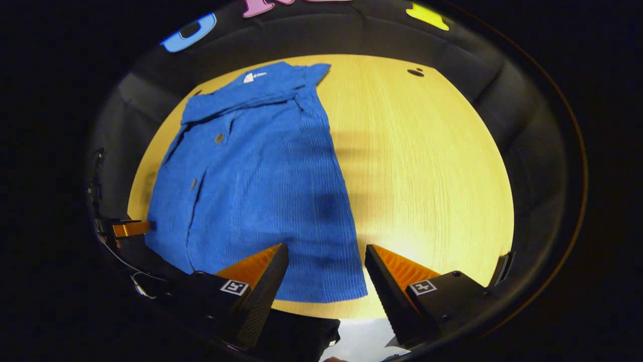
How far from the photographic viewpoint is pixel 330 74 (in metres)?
0.325

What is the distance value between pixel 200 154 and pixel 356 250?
323 mm

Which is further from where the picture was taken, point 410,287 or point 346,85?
point 346,85

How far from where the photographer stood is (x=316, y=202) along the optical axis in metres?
0.188

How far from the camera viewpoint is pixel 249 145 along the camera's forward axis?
234 millimetres

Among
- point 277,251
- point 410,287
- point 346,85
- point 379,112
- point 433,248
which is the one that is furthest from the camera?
point 346,85

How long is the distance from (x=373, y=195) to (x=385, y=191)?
0.017m

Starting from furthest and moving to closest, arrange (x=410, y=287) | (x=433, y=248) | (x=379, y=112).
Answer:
(x=379, y=112) → (x=433, y=248) → (x=410, y=287)

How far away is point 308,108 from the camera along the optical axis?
0.251 m

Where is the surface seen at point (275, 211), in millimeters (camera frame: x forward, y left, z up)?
(187, 57, -36)

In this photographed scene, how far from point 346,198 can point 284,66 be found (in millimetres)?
508

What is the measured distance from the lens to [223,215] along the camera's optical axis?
19.0cm

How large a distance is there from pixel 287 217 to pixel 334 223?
0.055 meters

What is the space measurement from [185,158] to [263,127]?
0.645ft

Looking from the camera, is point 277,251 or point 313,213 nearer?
point 277,251

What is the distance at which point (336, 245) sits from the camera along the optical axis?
0.166 meters

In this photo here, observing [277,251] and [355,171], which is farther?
[355,171]

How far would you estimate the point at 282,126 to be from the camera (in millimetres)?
244

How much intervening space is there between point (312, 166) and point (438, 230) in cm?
19.1

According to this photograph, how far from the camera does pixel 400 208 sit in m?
0.178

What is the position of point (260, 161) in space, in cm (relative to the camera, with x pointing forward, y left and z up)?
(22.0, 8.9, 3.8)

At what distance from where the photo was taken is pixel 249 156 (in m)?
0.224

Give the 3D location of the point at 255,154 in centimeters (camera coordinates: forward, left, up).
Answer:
(22.5, 10.0, 5.2)
